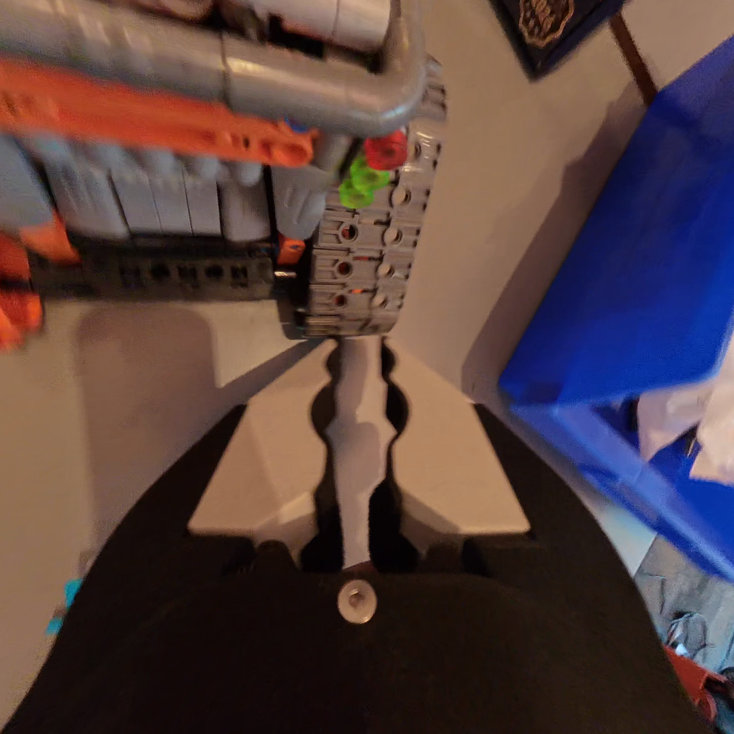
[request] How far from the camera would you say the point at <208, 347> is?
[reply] 14.5 cm
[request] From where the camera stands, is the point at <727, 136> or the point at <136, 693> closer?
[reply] the point at <136, 693>
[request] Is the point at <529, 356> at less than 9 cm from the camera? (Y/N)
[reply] N
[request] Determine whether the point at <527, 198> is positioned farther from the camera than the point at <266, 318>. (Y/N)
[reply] Y
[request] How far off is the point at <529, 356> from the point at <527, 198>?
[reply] 10.4 cm
